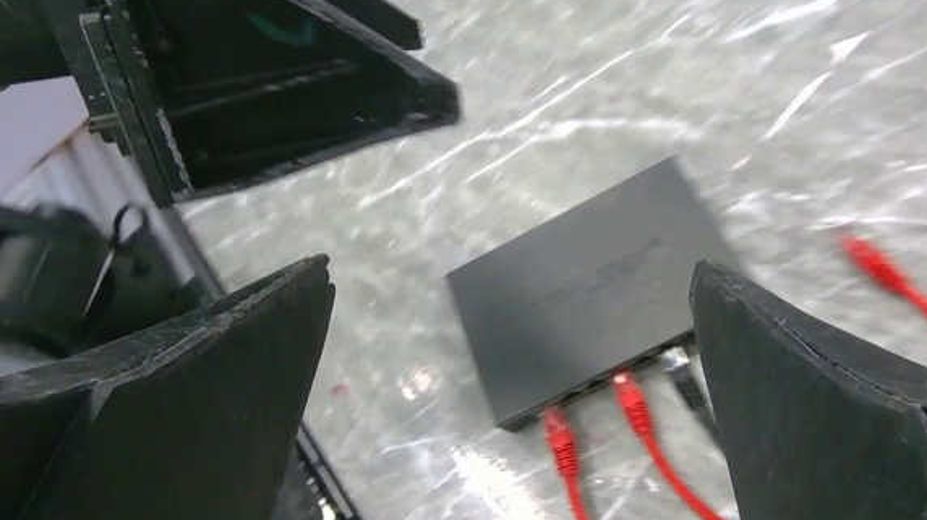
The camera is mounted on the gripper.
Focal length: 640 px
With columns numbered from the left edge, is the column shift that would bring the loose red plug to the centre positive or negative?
Negative.
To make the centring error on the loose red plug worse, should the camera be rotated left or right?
Left.
